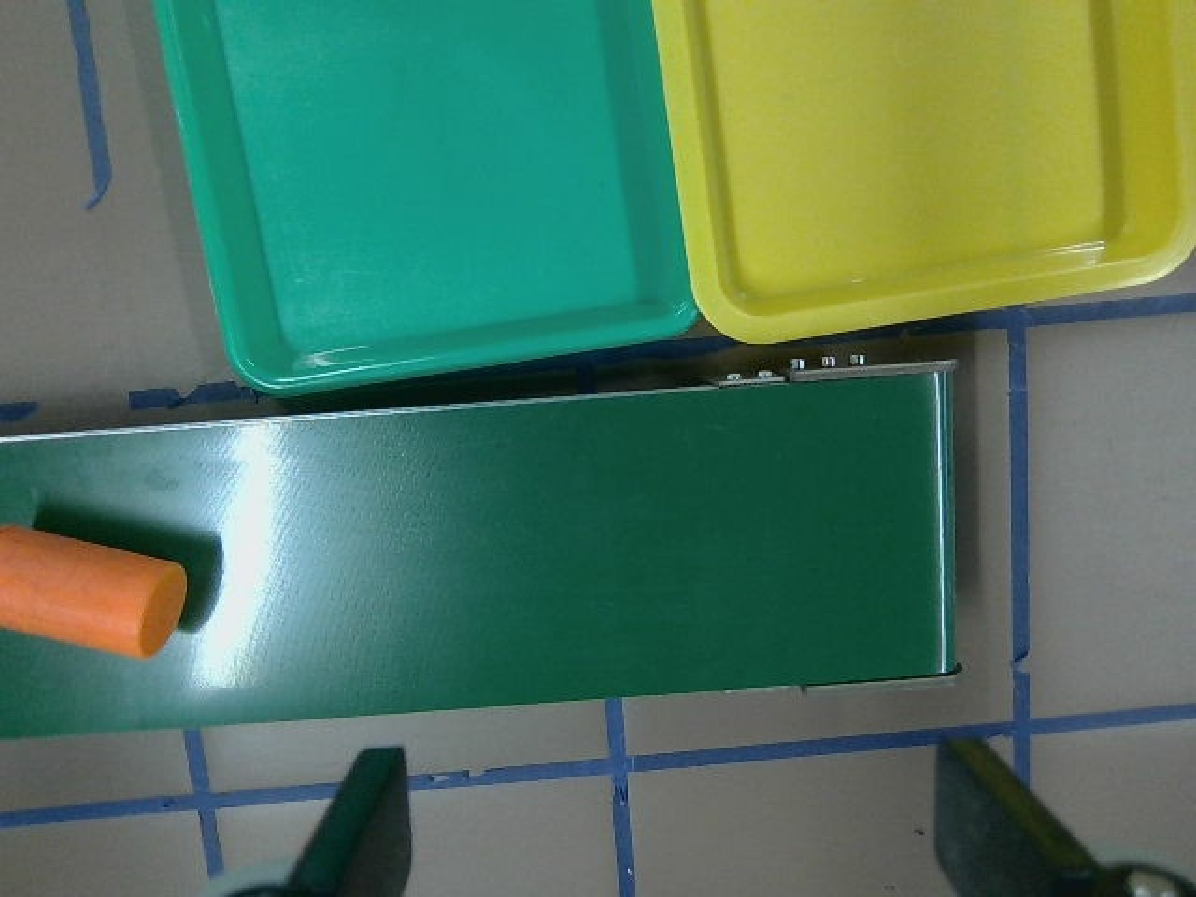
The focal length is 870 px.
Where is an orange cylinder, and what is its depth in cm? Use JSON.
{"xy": [68, 589], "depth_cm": 39.7}
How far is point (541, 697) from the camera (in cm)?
42.4
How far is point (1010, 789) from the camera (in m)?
0.12
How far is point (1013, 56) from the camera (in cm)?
44.8
